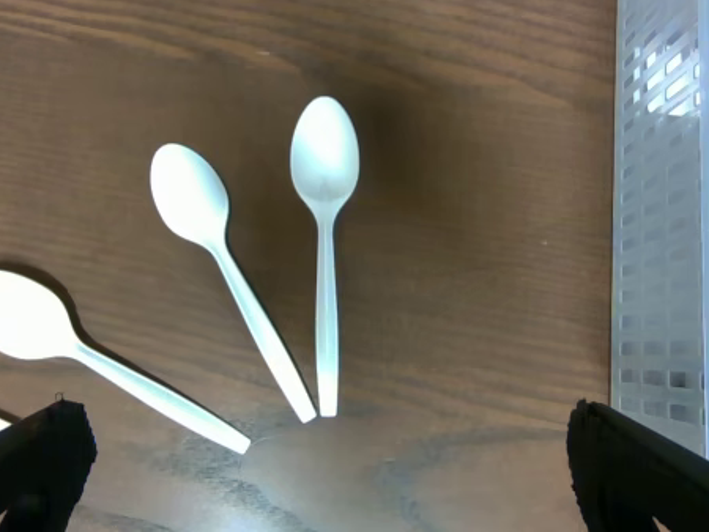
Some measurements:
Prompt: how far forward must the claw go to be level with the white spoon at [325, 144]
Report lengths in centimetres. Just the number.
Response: 20.5

